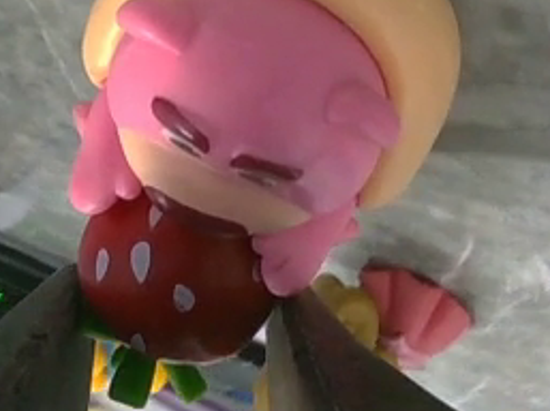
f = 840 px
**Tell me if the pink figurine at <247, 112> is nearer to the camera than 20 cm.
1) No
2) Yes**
2)

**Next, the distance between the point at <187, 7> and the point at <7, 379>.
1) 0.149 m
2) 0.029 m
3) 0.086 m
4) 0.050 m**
4)

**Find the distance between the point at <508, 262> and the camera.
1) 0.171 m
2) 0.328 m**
1)

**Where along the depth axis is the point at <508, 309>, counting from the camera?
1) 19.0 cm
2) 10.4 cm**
1)

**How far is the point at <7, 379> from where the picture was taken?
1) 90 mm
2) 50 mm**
1)

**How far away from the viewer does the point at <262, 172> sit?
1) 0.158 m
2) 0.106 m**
2)

